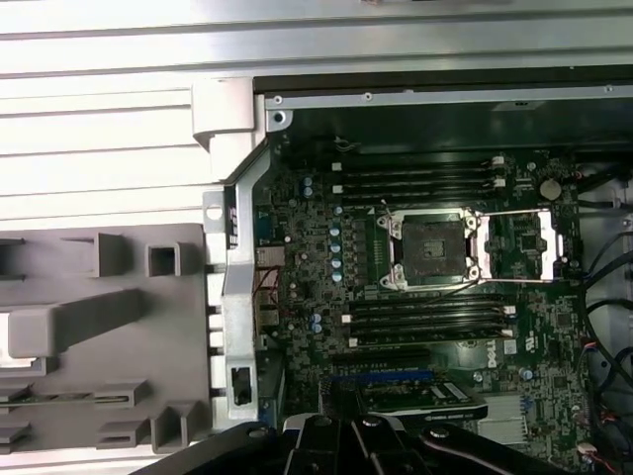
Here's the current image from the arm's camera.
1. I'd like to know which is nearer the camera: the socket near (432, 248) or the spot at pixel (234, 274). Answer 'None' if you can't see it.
the spot at pixel (234, 274)
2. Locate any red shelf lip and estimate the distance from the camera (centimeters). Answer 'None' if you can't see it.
None
